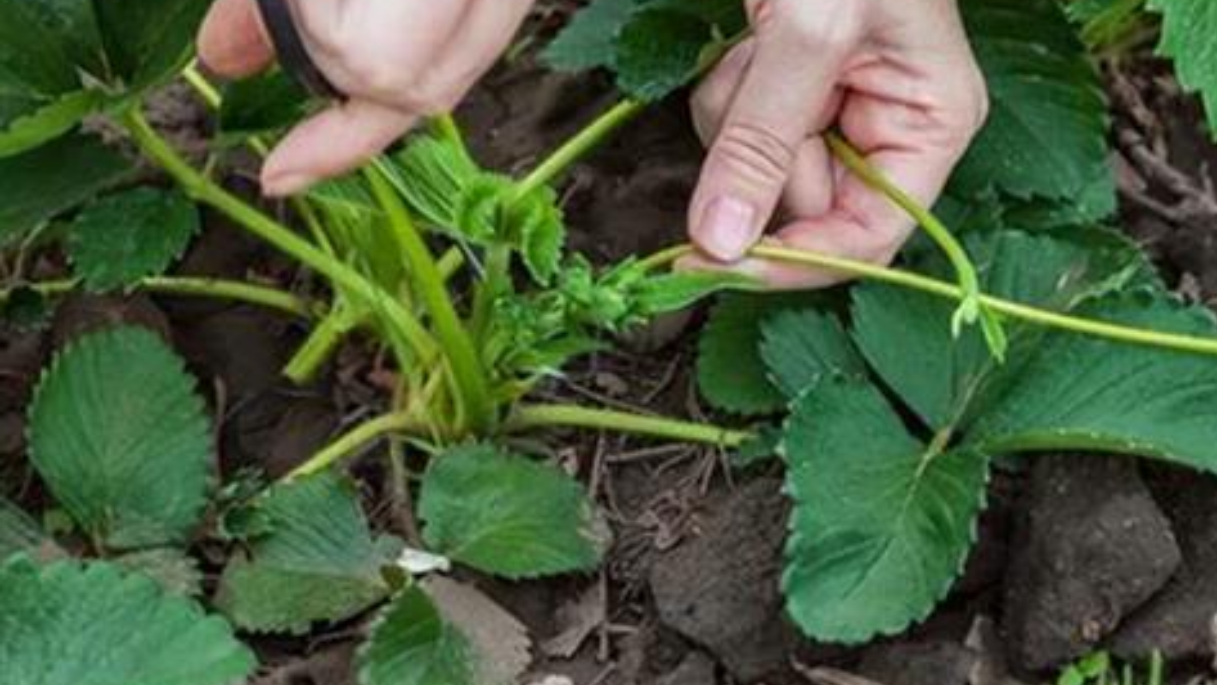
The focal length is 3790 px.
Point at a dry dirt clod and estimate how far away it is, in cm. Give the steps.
Location: (1081, 557)
Edge pixels: (1033, 670), (1123, 459)
Span in the image = sqrt((1123 - 1033)^2 + (670 - 459)^2) = 229 px
Physical span ≈ 6.9 cm
Distance = focal length * physical span / span in the image = 3790 * 6.9 / 229 = 114.2 cm
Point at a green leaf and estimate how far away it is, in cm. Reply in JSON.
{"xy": [1141, 400], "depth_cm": 114.1}
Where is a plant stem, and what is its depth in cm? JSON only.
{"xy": [1184, 346], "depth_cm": 113.4}
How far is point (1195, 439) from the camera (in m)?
1.130
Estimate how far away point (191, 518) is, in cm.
114.6
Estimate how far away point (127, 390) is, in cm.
115.8
